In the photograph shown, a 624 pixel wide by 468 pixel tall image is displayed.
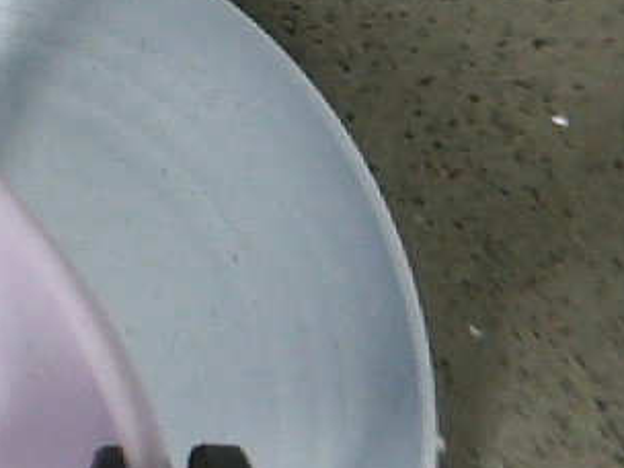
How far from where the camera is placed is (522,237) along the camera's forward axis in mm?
235

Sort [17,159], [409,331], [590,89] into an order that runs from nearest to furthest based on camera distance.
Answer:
[409,331] → [17,159] → [590,89]

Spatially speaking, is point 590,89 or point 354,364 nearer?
point 354,364

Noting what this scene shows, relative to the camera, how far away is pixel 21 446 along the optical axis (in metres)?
0.139

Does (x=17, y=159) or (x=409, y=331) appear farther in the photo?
(x=17, y=159)

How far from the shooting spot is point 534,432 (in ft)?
0.747

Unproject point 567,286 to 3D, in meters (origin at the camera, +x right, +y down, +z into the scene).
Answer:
(0.056, 0.012, 0.234)

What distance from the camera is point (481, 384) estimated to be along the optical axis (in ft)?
0.752

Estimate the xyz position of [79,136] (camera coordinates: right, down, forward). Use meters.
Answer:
(-0.052, -0.022, 0.224)

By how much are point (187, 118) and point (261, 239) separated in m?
0.032

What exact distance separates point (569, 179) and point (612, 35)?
35 millimetres

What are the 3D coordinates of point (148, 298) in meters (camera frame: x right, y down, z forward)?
(-0.035, 0.014, 0.219)

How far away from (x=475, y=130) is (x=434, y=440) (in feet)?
0.250

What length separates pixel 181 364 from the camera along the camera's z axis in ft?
0.714

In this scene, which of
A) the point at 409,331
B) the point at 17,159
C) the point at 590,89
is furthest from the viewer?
the point at 590,89

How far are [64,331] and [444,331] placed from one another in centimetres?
11.9

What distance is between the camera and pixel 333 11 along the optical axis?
245mm

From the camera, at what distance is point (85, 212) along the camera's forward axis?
22.1 centimetres

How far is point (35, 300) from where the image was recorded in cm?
13.2

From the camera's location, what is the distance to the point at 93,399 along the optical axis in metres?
0.129

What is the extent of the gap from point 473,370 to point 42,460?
117mm

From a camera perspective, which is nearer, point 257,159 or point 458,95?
point 257,159

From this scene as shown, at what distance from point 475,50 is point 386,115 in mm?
25
